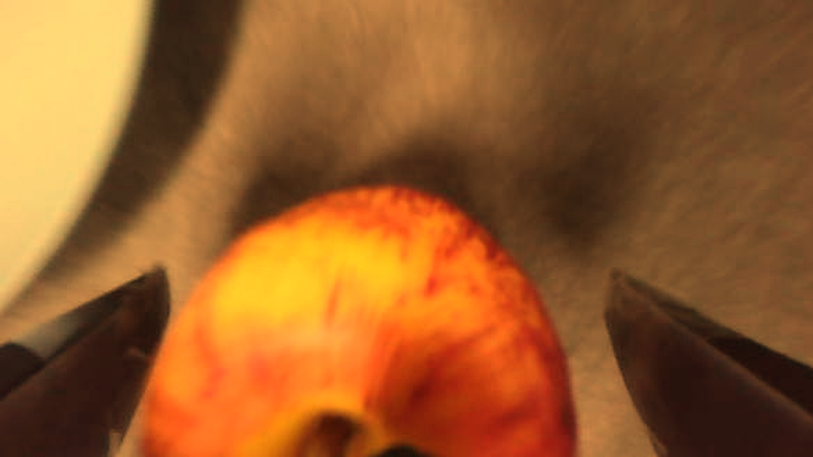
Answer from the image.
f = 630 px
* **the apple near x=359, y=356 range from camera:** 3 inches.
